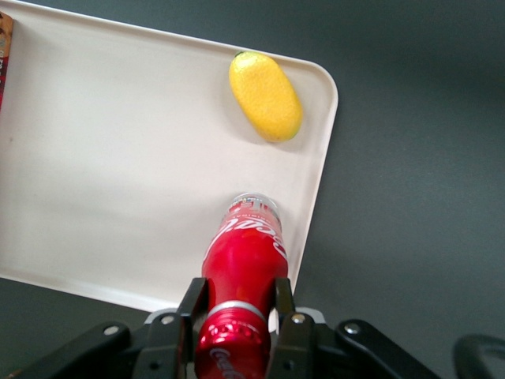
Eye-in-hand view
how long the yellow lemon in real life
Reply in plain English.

close to 3.4 inches

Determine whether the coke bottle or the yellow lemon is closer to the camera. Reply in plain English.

Looks like the coke bottle.

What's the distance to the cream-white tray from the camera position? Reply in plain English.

It's about 12.0 inches away.

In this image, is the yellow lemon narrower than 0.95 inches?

No

